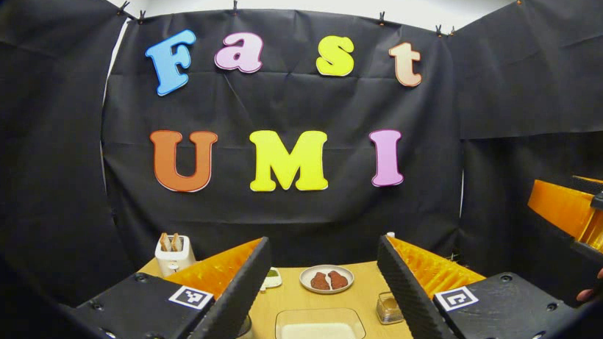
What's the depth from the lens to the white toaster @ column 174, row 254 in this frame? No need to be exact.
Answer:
64 centimeters
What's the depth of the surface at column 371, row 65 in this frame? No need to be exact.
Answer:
99 centimeters
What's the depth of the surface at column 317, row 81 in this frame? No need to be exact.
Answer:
97 centimeters
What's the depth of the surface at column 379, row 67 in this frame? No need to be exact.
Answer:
99 centimeters
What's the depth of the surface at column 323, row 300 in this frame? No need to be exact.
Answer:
63 centimeters
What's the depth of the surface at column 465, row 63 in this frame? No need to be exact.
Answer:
88 centimeters
